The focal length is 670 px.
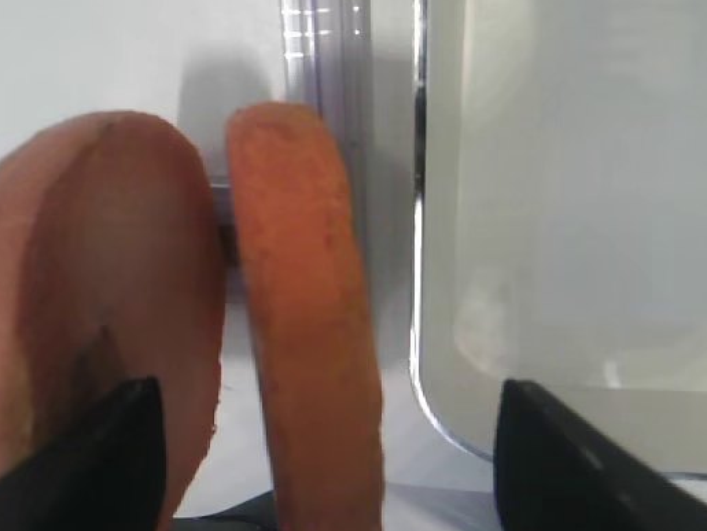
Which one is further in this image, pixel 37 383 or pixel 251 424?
pixel 251 424

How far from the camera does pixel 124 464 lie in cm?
10.1

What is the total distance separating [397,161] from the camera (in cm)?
17.4

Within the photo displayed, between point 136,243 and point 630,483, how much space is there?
0.094 meters

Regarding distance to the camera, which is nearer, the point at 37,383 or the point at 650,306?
the point at 37,383

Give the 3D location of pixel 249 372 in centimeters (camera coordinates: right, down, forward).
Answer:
(-3.3, 3.4, 21.4)

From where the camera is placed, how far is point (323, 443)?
0.097 metres

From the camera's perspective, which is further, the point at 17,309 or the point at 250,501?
the point at 250,501

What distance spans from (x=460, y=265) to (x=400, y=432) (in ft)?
0.205

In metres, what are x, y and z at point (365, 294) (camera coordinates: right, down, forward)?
(0.002, 0.004, 0.101)

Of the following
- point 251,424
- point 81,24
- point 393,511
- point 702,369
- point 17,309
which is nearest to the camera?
point 17,309

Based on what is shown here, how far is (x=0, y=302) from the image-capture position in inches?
3.89

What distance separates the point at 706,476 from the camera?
0.181 m

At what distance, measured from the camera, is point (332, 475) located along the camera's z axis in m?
0.100

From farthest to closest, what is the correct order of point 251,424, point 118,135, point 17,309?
1. point 251,424
2. point 118,135
3. point 17,309

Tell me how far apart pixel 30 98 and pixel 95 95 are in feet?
0.062

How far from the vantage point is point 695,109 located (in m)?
0.162

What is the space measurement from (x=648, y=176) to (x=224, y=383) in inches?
5.42

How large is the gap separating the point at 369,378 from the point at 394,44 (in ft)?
0.308

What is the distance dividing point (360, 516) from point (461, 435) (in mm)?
85

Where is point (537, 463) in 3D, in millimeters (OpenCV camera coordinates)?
(27, 29, 102)

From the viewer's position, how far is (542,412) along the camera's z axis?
0.338 feet

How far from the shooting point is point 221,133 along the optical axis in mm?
179
